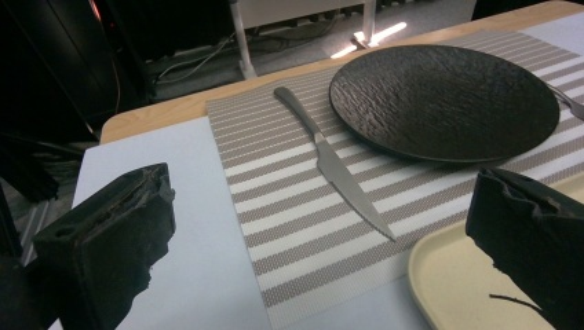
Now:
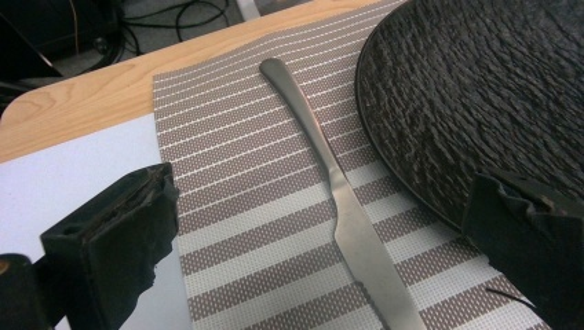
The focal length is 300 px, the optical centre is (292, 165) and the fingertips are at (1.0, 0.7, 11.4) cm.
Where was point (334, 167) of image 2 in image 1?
[318, 134]
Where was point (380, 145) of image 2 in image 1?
[346, 118]
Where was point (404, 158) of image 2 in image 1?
[360, 123]
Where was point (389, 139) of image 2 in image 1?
[350, 114]
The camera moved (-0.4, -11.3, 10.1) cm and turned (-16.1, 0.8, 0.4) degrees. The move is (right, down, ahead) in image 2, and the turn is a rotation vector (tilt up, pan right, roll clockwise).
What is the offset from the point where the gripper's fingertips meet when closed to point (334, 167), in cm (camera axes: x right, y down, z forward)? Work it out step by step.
Match in image 1: (318, 134)
Lens distortion: small
Without the rotation = (318, 134) rotated by (16.1, -0.8, -0.4) degrees = (315, 44)
Disparity in y = 44 − 167 = -123 px
Pixels from centre = 44 − 165 = -121 px
Depth = (focal length × move down − pixels from centre × move ahead) / disparity = (300 × (-11.3) − (-121) × 10.1) / (-123) = (-3390 − (-1222.1)) / (-123) = -2167.9 / (-123) = 17.6 cm
Right of the camera = (x − centre x) × depth / focal length = (334 − 292) × 17.6 / 300 = 2.5 cm
Down from the camera = (y − centre y) × depth / focal length = (167 − 165) × 17.6 / 300 = 0.1 cm
From the fingertips = (right, down, depth) − fingertips = (2.5, 0.1, 17.6) − (1.0, 0.7, 11.4) = (1.5, -0.6, 6.2) cm
Between the fingers? no
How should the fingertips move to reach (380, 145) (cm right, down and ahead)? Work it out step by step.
Match in image 1: (346, 118)
Lens distortion: small
Without the rotation = (346, 118) rotated by (16.1, -0.8, -0.4) degrees = (346, 25)
Disparity in y = 25 − 145 = -120 px
Pixels from centre = 25 − 165 = -140 px
Depth = (focal length × move down − pixels from centre × move ahead) / disparity = (300 × (-11.3) − (-140) × 10.1) / (-120) = (-3390 − (-1414)) / (-120) = -1976 / (-120) = 16.5 cm
Right of the camera = (x − centre x) × depth / focal length = (380 − 292) × 16.5 / 300 = 4.8 cm
Down from the camera = (y − centre y) × depth / focal length = (145 − 165) × 16.5 / 300 = -1.1 cm
From the fingertips = (right, down, depth) − fingertips = (4.8, -1.1, 16.5) − (1.0, 0.7, 11.4) = (3.8, -1.8, 5.1) cm
Between the fingers? no
